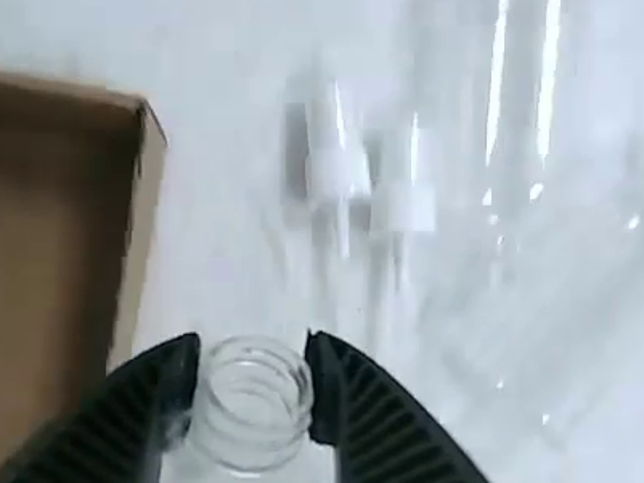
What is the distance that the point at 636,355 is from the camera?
0.263 meters

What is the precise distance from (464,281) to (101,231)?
0.419ft

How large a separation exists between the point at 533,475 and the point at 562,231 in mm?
85

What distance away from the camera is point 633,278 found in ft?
0.864

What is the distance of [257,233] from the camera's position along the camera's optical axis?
0.837 feet

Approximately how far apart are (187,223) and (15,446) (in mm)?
99

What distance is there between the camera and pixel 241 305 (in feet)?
0.831

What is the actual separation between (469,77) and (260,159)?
0.078 m

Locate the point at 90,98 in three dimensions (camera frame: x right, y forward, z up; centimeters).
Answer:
(-6.7, 21.0, 4.2)

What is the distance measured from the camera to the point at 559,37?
0.266 m

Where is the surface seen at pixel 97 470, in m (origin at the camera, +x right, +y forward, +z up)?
(-0.031, 0.096, -0.031)

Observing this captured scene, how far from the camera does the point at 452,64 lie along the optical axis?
26.3cm

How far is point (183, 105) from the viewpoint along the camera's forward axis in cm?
25.6

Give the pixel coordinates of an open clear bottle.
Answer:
(254, 408)

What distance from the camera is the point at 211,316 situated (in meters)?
0.252
